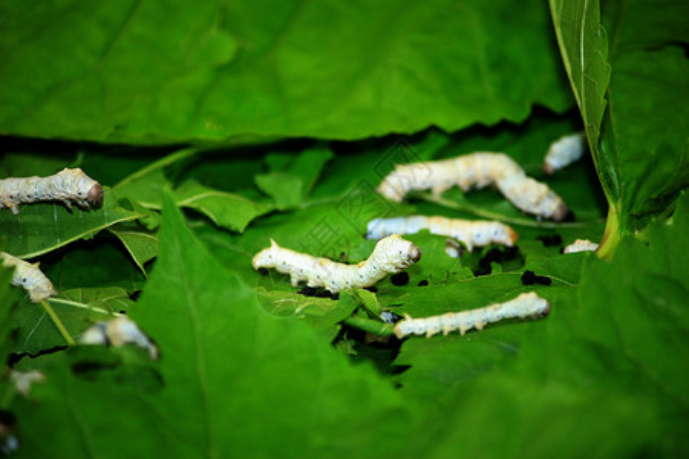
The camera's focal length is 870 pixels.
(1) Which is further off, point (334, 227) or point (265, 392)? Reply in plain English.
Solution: I'd go with point (334, 227).
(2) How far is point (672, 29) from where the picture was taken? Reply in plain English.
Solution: Approximately 287 millimeters.
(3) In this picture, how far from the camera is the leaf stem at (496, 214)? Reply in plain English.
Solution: It's about 289 millimeters away.
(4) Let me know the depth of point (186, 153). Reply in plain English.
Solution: Its depth is about 285 millimeters.
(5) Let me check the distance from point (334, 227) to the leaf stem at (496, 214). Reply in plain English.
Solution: Close to 60 millimeters.
